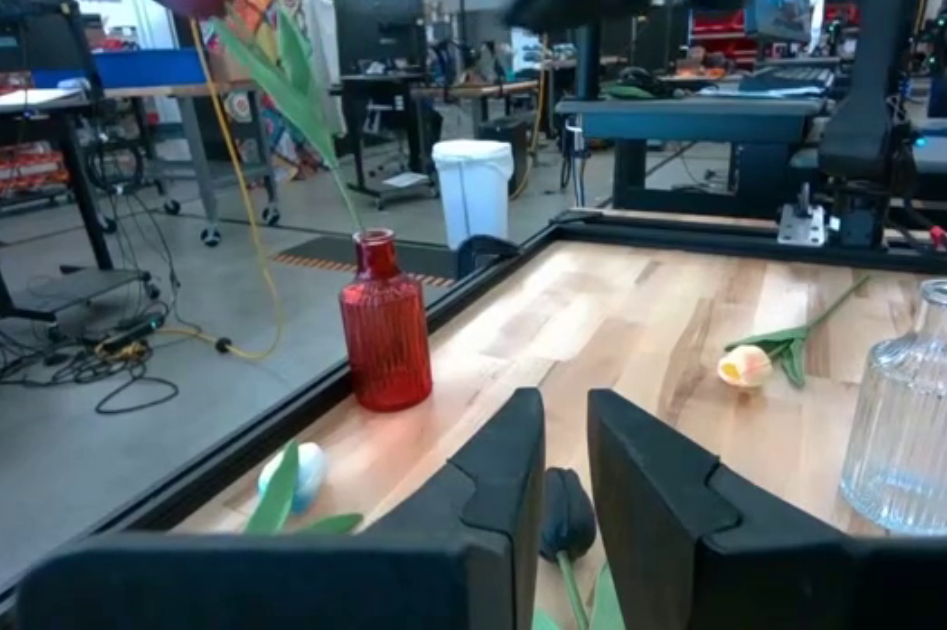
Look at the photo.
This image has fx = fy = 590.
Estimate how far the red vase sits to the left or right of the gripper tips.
About 0.101 m to the left.
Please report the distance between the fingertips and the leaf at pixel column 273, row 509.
I'd put it at 0.251 m.
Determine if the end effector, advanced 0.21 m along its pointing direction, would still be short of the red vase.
yes
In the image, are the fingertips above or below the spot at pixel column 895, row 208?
The fingertips appear below the spot at pixel column 895, row 208 in the image.
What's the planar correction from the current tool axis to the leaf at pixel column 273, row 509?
Move 0.135 m to the left and 0.146 m down.
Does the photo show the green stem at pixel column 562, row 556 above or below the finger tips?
The green stem at pixel column 562, row 556 appears below the finger tips in the photo.
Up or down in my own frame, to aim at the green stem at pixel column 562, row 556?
In the picture, down.
